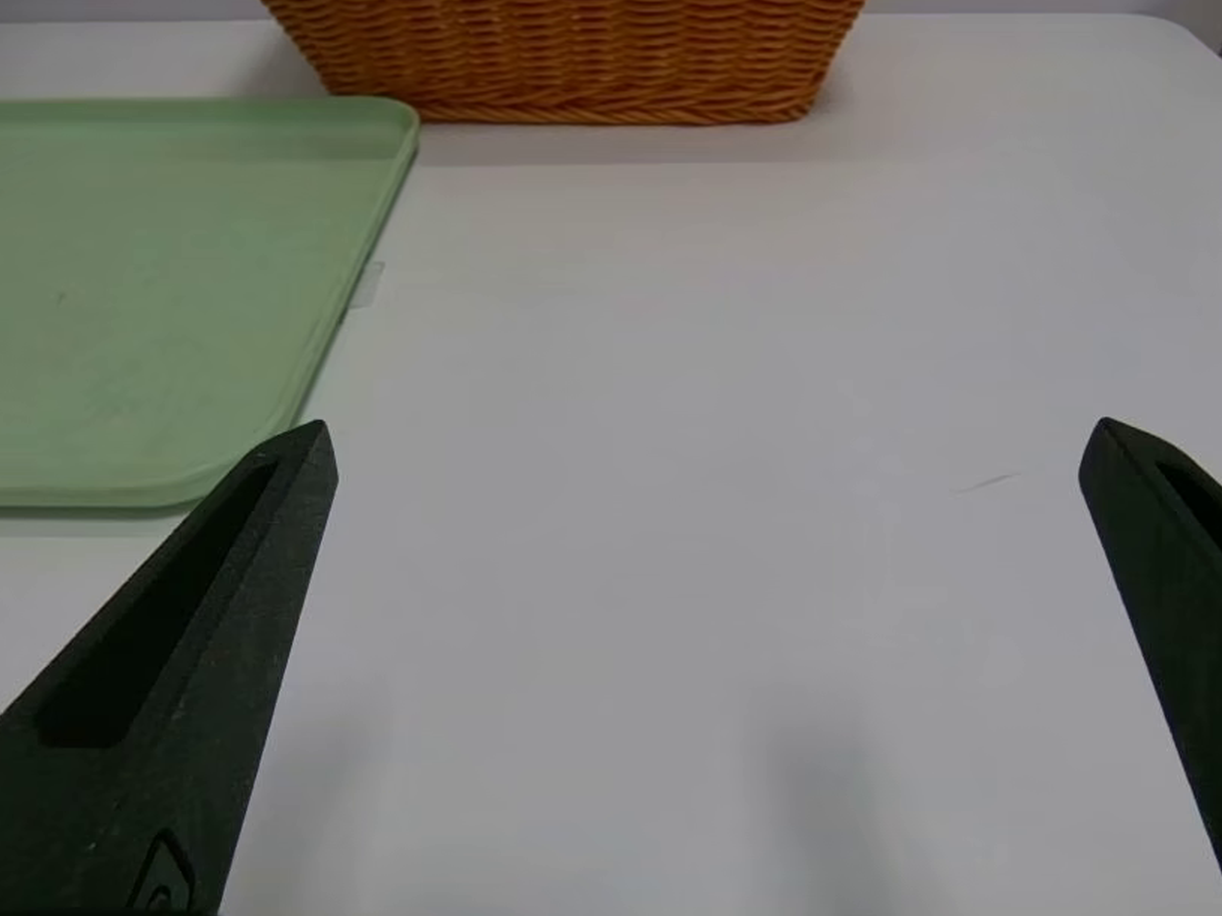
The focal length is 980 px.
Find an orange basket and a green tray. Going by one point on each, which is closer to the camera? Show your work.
Orange basket: at (510, 35), depth ≈ 41.4 cm
Green tray: at (3, 297), depth ≈ 33.5 cm
Comparison: 33.5 < 41.4
Closer to the camera: green tray
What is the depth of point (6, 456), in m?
0.275
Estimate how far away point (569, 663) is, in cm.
22.2
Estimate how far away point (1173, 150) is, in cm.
41.2
